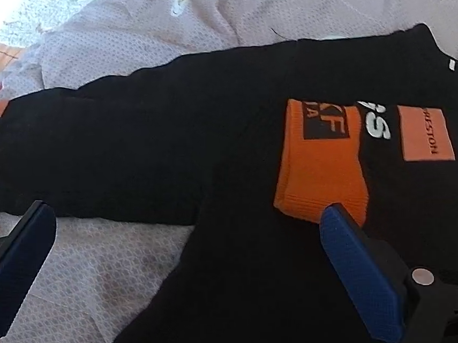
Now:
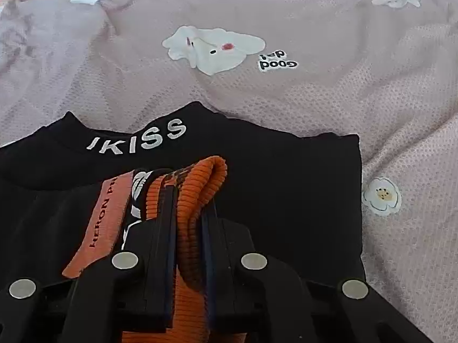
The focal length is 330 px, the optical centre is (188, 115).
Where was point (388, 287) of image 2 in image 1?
out of view
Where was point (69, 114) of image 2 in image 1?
[421, 26]
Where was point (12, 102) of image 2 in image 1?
out of view
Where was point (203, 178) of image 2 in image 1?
moved
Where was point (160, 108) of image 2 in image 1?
out of view
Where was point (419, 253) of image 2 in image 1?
out of view
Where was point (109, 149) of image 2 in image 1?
out of view
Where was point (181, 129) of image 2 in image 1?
out of view
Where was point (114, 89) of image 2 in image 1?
[436, 16]
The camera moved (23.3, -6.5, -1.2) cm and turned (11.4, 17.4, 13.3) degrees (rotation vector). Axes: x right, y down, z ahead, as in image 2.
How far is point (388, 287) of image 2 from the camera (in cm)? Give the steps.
Match in image 1: out of view, so can't triangulate
Depth ~ 16.0 cm
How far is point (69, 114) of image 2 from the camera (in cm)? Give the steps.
Match in image 1: (421, 26)
Lens distortion: too large to triangulate
Depth ~ 31.8 cm
